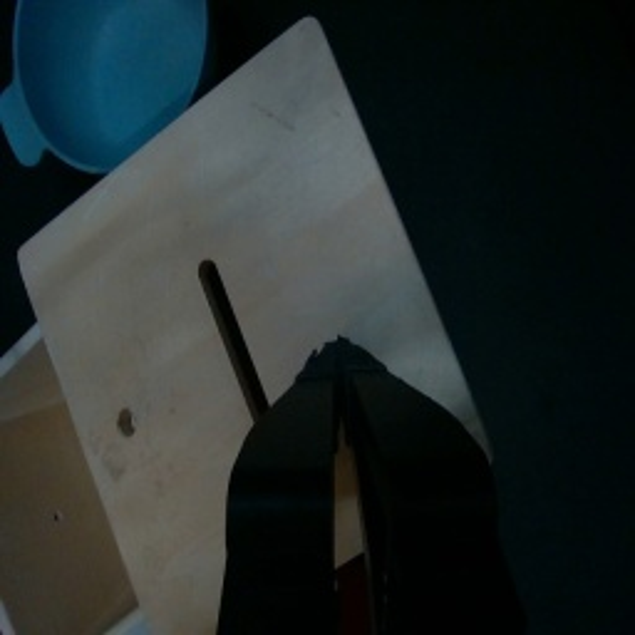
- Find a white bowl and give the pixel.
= White bowl not found.
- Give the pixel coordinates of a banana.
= Not visible.
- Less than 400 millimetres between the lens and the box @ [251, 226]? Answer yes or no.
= Yes.
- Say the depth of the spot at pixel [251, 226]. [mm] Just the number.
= 160
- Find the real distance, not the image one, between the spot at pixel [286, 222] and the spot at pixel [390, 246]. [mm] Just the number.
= 42
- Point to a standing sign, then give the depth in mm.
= Not in this picture.
